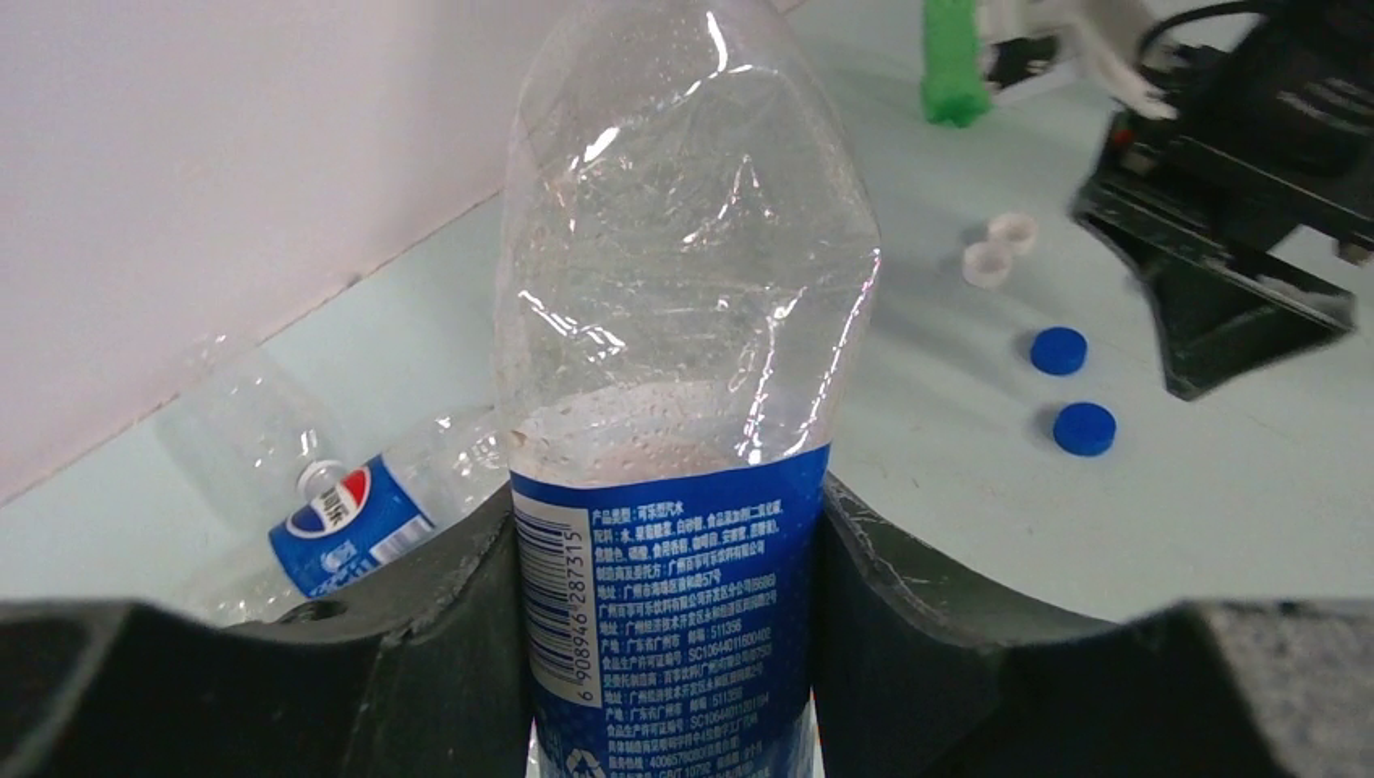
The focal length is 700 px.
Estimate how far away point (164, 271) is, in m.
0.546
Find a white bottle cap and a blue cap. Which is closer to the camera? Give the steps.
White bottle cap: pixel (989, 258), depth ≈ 47.5 cm
Blue cap: pixel (1084, 425), depth ≈ 38.2 cm
Depths: 38.2 < 47.5
Answer: blue cap
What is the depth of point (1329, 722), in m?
0.033
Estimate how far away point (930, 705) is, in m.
0.067
